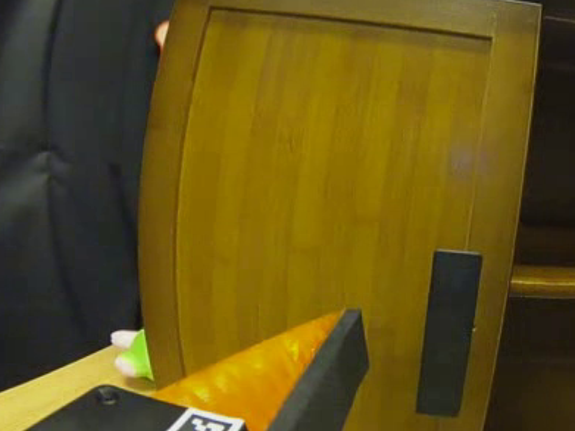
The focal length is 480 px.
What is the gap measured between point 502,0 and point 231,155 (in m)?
0.231

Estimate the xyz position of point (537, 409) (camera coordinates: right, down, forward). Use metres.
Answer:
(0.279, 0.307, 0.507)

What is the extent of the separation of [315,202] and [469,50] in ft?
0.527

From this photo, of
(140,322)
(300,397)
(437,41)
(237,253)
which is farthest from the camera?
(140,322)

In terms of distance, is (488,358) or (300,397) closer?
(300,397)

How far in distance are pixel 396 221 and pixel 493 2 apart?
186 mm

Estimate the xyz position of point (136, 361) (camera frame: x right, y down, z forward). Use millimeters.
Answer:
(-245, 254, 661)

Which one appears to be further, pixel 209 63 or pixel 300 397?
pixel 209 63

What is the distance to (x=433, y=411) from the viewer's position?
0.298 meters

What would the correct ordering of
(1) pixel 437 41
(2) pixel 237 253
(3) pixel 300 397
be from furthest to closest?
(2) pixel 237 253, (1) pixel 437 41, (3) pixel 300 397

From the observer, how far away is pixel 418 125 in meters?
0.300

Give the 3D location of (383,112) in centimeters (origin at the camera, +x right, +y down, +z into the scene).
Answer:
(6.4, -7.9, 30.5)

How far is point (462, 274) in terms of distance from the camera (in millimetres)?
276

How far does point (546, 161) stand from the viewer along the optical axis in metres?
0.585

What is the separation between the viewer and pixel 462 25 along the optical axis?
27.5 cm

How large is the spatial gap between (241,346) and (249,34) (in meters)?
0.269

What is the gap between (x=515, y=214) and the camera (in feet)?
0.951

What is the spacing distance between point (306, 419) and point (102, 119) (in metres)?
1.007

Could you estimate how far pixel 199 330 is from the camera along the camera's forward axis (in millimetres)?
383

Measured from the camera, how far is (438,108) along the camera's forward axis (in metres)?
0.293

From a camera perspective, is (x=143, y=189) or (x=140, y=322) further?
(x=140, y=322)

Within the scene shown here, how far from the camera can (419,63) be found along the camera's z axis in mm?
290

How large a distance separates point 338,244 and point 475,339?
4.82 inches
